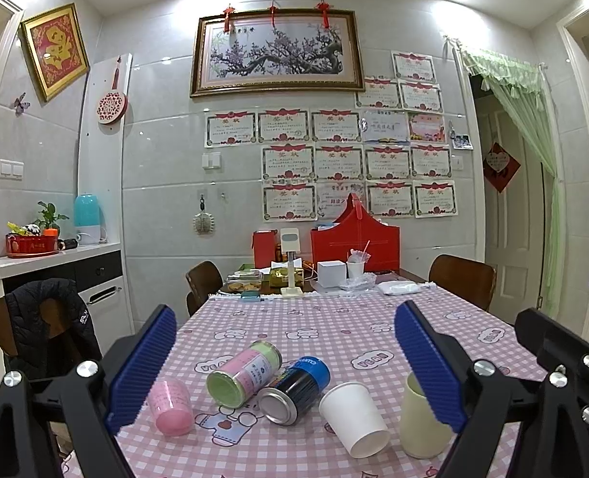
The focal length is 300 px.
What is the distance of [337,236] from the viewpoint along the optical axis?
1.353 metres

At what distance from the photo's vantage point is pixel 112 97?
1.404 metres

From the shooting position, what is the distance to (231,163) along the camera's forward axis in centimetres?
152.5

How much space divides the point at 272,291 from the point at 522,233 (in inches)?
84.39

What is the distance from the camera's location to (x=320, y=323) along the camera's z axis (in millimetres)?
769

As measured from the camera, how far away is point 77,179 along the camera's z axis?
1473 millimetres

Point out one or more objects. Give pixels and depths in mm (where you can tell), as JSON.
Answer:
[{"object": "pink cup", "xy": [171, 407], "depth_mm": 319}, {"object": "red bag", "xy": [355, 242]}]

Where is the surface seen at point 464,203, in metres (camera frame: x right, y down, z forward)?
(1.018, -0.199, 1.565)

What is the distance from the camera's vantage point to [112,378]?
2.66 inches

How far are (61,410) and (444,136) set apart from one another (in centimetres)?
187.3

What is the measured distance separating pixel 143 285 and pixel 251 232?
0.722 m

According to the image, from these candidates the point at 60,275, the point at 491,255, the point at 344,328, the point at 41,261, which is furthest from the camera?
the point at 491,255

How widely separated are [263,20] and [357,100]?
0.770m

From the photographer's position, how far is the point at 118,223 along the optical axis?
151.7 centimetres

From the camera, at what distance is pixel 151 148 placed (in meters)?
1.508

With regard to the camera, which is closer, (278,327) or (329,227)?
(278,327)

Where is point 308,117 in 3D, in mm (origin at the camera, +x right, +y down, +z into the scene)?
(80, -653, 1511)

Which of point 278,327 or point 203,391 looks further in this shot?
point 278,327
